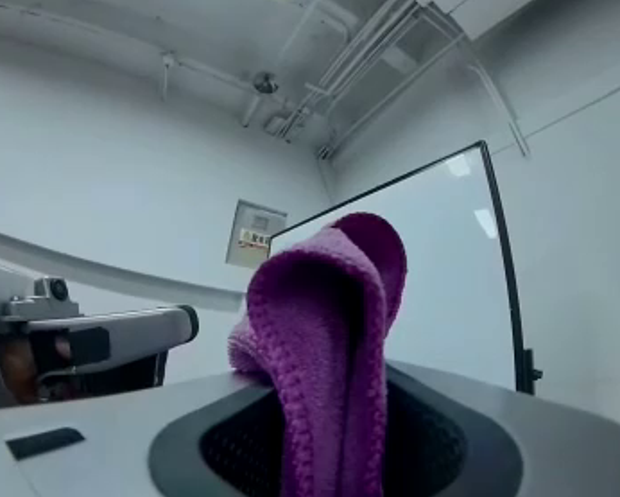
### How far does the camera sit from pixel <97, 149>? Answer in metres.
Approx. 1.78 metres

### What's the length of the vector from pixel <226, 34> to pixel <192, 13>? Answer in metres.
Approx. 0.32 metres

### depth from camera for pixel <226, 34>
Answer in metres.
Approx. 1.79 metres

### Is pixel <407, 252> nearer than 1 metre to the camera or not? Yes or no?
Yes

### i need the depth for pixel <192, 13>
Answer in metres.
Approx. 1.61 metres

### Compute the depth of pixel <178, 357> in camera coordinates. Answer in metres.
Approx. 1.88 metres

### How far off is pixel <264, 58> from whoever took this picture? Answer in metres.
Approx. 2.00 metres

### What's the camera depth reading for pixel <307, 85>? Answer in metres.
Approx. 1.99 metres

